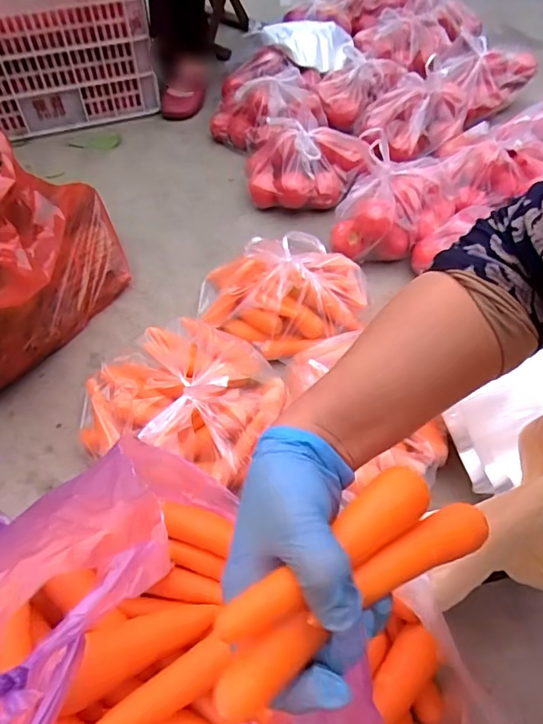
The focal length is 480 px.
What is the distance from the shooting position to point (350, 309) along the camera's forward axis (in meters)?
0.740

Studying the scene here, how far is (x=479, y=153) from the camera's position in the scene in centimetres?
90.1

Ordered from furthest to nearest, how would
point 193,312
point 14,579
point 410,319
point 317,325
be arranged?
1. point 193,312
2. point 317,325
3. point 410,319
4. point 14,579

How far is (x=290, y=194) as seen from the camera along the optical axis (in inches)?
35.48

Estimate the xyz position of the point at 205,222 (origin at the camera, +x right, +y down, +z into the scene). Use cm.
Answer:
(-12.8, -27.2, 93.3)

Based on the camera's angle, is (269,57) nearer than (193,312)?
No

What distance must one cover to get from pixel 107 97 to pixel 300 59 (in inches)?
17.70

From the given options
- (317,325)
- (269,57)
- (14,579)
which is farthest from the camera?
(269,57)

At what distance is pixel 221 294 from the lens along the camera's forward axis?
0.742 m

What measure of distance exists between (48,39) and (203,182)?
42.6 centimetres

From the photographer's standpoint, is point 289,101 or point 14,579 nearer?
point 14,579

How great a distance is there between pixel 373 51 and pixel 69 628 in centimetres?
128.6

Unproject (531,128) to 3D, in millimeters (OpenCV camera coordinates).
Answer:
(532, -476, 979)

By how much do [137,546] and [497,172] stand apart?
93.2 cm

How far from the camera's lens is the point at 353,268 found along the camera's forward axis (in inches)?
29.64

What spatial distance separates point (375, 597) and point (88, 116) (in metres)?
1.221

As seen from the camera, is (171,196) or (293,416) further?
(171,196)

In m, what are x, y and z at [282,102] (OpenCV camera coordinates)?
(0.022, -0.535, 0.987)

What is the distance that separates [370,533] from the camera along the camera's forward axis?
0.810ft

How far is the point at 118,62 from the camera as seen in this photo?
3.426 ft

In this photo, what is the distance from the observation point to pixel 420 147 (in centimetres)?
100.4

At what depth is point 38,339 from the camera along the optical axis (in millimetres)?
691

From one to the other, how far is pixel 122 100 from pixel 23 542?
1.103 metres
